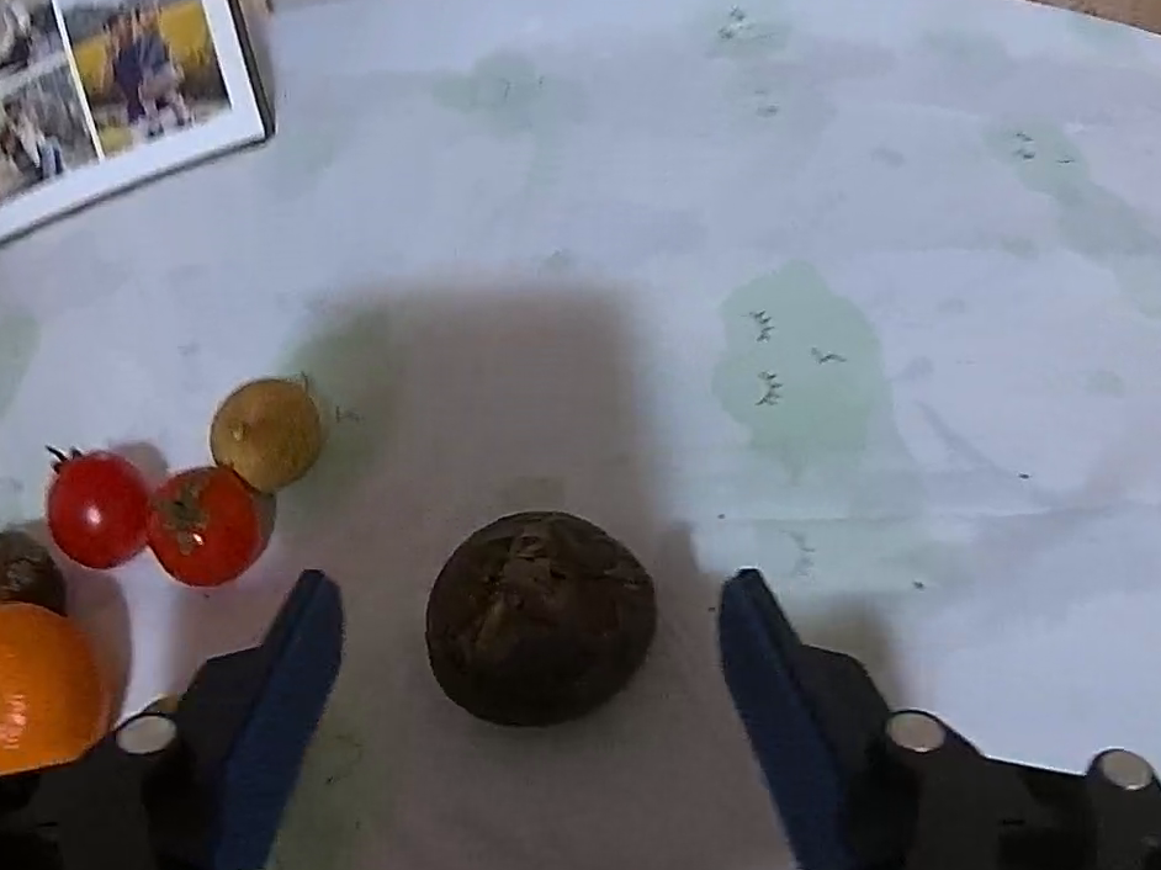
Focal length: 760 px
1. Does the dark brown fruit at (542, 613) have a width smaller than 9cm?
Yes
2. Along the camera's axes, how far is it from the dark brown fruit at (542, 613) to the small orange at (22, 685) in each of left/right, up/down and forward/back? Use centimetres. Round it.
10 left, 2 down, 1 back
